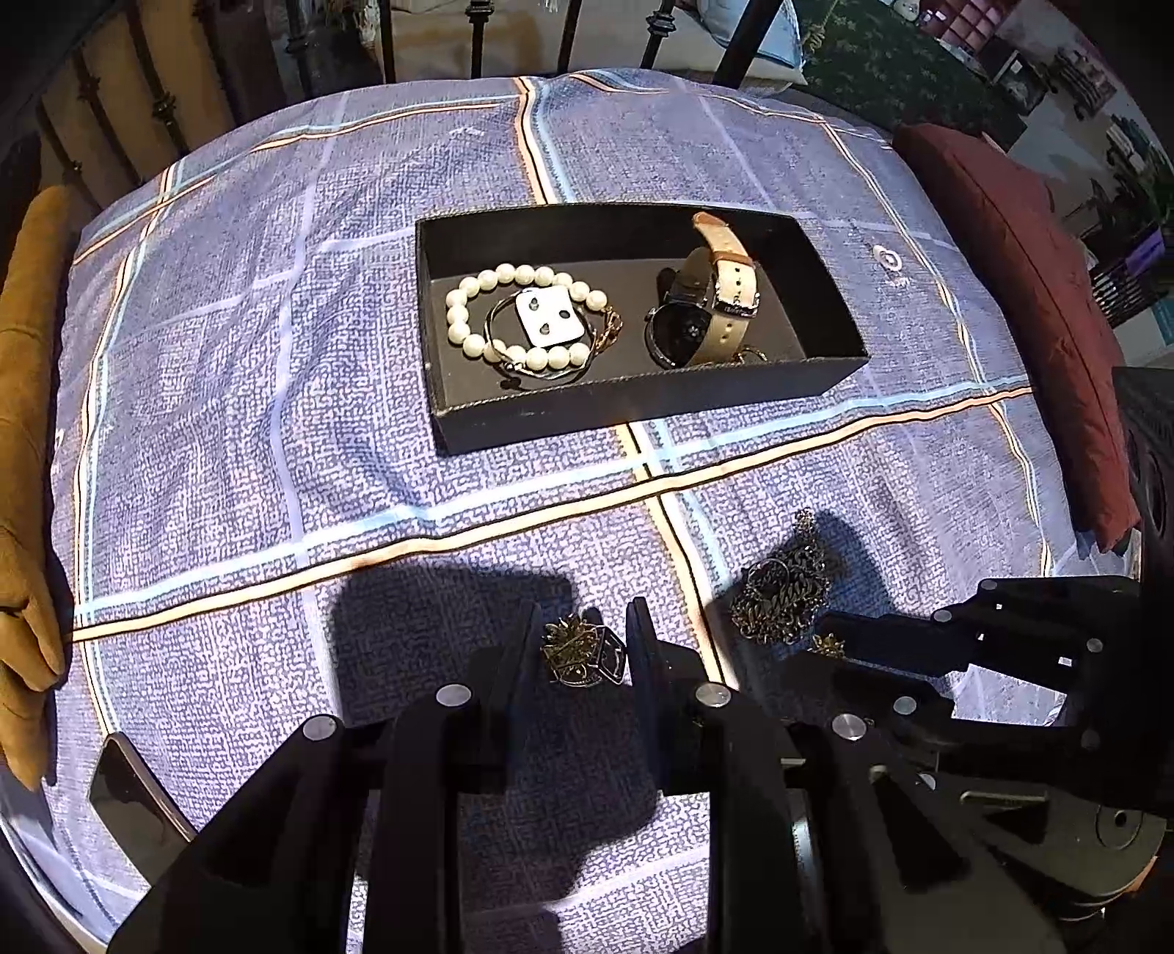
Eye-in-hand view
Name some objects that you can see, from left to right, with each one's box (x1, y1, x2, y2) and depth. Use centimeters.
black box: [417, 203, 868, 454], 21.8 cm
white pearl bracelet: [445, 263, 619, 376], 18.7 cm
wristwatch with beige strap: [646, 212, 759, 367], 20.3 cm
dark metal chain necklace: [730, 509, 840, 644], 18.1 cm

